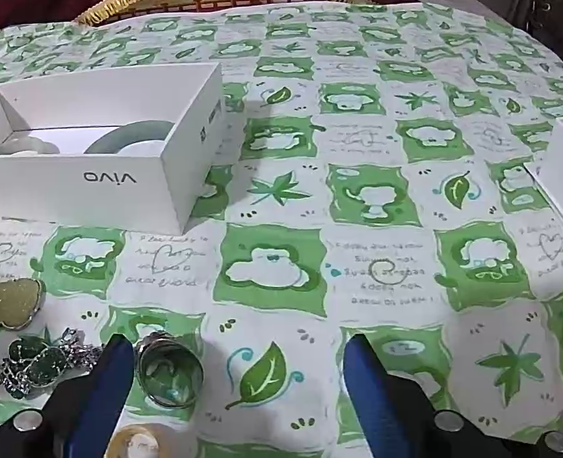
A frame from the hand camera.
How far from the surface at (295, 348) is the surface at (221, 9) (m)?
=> 0.47 m
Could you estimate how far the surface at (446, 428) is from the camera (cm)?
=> 7 cm
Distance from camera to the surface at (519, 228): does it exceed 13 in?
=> No
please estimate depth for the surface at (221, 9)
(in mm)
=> 465 mm
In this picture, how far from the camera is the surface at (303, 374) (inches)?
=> 5 in
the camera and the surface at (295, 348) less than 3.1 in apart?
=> No
